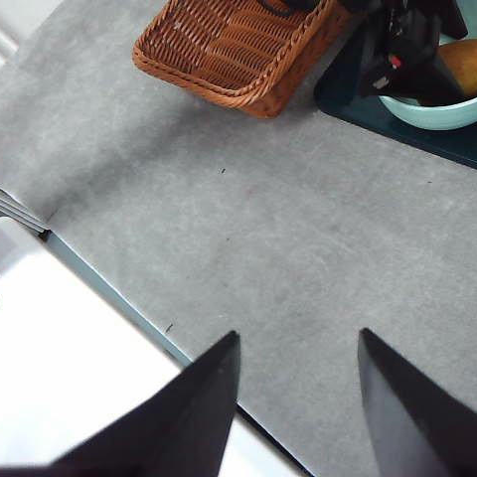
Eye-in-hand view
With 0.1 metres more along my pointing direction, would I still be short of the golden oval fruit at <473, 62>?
Yes.
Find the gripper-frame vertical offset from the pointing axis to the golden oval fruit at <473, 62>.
Up: 0.072 metres.
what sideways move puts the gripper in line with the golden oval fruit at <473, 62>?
Right: 0.130 metres.
